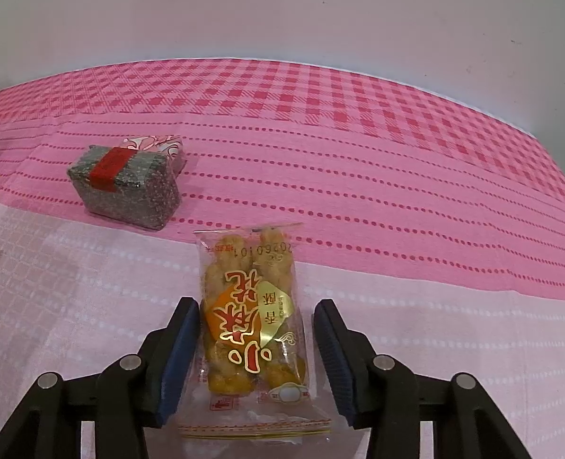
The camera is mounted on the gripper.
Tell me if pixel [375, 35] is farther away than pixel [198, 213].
yes
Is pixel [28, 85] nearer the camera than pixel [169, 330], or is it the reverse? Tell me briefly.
Pixel [169, 330], it seems.
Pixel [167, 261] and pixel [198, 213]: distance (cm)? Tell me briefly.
Looks like 3.5 cm.
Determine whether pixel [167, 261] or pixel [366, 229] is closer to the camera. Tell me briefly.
pixel [167, 261]
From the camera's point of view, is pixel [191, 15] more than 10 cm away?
yes
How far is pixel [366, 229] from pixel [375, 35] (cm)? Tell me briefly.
About 28.5 cm.
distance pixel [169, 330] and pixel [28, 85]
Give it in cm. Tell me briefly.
About 57.8 cm, straight-line.
